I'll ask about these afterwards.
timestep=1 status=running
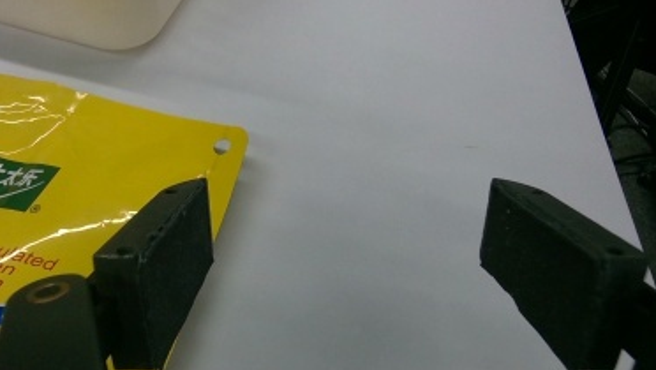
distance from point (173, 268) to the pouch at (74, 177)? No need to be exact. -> 0.08 m
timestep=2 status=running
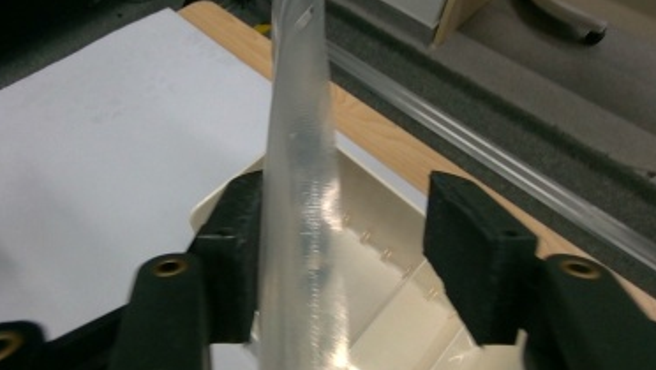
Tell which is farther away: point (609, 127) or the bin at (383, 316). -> point (609, 127)
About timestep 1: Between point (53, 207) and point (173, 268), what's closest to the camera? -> point (173, 268)
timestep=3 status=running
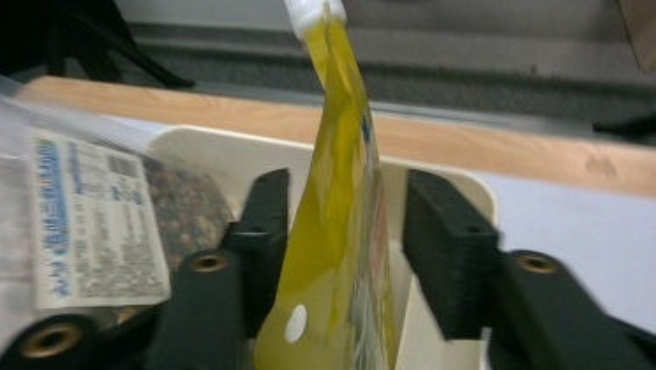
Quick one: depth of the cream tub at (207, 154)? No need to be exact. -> 0.29 m
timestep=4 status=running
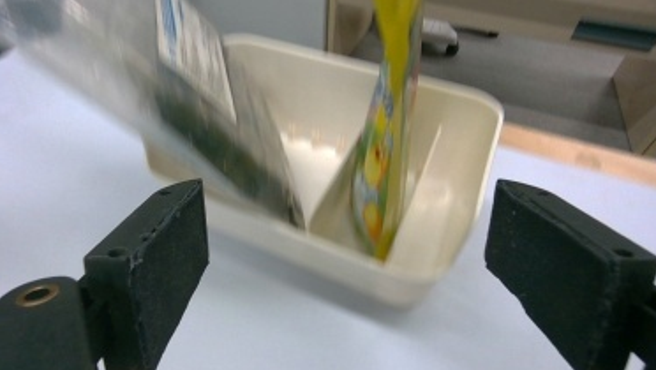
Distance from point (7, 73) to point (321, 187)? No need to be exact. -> 0.42 m
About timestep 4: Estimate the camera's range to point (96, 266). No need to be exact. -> 0.06 m
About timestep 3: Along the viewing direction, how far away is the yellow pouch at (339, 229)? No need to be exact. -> 0.08 m
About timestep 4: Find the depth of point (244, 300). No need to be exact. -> 0.26 m
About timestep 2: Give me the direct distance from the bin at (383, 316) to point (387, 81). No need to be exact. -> 1.13 m
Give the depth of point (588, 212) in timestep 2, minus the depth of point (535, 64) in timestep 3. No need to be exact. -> -0.18 m
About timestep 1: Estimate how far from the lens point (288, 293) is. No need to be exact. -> 0.13 m
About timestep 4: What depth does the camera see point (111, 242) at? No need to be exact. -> 0.07 m
